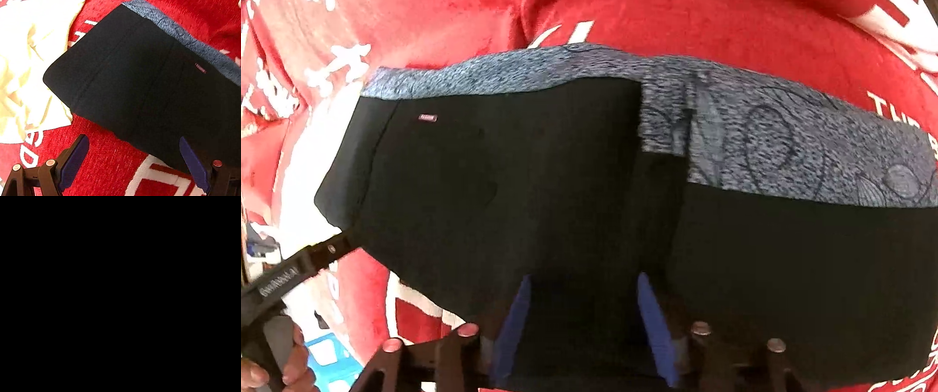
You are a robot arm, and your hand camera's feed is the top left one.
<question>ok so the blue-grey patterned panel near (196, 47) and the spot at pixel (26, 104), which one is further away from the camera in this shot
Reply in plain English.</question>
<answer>For the blue-grey patterned panel near (196, 47) versus the spot at pixel (26, 104), the deeper object is the blue-grey patterned panel near (196, 47).</answer>
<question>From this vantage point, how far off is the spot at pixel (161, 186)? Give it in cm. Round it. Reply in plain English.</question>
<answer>The depth of the spot at pixel (161, 186) is 15 cm.</answer>
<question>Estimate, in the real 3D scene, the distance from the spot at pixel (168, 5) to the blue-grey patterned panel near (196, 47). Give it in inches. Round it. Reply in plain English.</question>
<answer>In the real scene, the spot at pixel (168, 5) and the blue-grey patterned panel near (196, 47) are separated by 5 in, point to point.</answer>
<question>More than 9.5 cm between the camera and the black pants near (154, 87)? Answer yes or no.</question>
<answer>yes</answer>
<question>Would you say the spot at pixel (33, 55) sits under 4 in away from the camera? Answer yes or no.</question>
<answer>no</answer>
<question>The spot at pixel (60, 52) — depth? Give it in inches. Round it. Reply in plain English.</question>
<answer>From the viewpoint of this photo, the spot at pixel (60, 52) is 6 in away.</answer>
